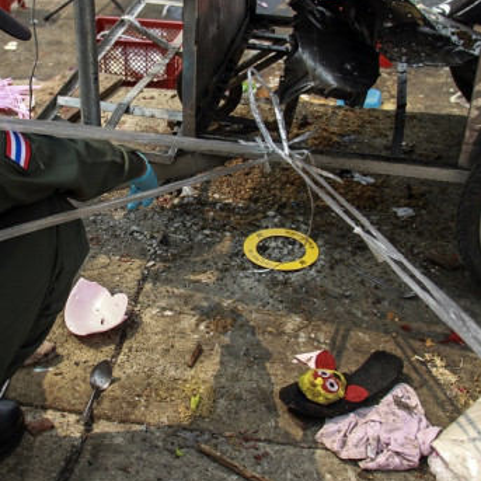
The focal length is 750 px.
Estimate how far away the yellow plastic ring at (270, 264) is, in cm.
319.7
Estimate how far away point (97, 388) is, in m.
2.52
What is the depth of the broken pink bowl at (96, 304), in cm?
282.8
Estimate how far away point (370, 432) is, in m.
2.35
